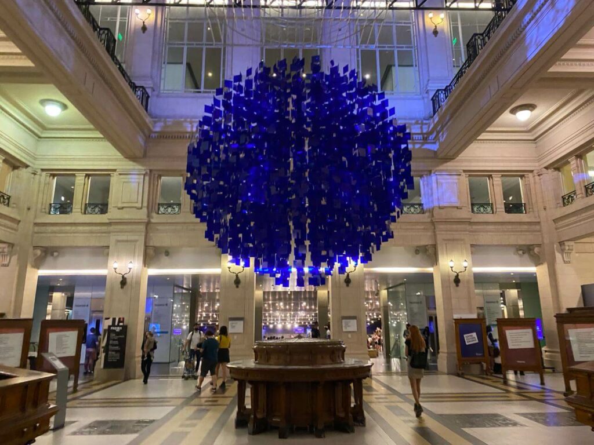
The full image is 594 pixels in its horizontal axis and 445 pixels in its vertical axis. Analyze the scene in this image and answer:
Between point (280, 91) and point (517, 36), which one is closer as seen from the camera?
point (280, 91)

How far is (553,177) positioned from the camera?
12.5 metres

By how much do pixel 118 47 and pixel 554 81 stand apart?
1172 cm

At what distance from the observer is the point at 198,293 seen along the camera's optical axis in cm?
1845

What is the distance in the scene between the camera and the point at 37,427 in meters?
3.00

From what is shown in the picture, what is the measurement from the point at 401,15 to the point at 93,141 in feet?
33.8

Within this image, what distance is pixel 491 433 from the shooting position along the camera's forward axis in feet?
17.1

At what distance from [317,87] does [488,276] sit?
11.7 m

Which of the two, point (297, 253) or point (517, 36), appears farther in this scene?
point (517, 36)

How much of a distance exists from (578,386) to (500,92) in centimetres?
705

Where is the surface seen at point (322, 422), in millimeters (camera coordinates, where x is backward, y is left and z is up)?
(-5203, -297, -2351)

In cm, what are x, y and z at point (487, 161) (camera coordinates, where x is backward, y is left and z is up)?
(-1287, -554, 178)

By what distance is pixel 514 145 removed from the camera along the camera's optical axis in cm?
1295

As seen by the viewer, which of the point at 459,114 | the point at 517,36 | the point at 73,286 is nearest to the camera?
the point at 517,36

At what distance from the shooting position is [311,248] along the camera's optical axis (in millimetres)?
5516

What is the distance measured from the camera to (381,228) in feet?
19.7

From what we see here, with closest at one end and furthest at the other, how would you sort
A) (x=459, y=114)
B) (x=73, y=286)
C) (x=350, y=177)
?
(x=350, y=177) < (x=459, y=114) < (x=73, y=286)

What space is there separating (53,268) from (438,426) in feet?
35.6

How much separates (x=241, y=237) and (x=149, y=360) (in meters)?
5.47

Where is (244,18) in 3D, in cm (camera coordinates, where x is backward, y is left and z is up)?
(-541, 64, 250)

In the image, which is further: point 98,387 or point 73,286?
point 73,286

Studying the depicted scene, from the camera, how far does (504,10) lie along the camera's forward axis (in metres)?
8.16

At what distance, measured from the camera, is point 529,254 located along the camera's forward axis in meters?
12.7
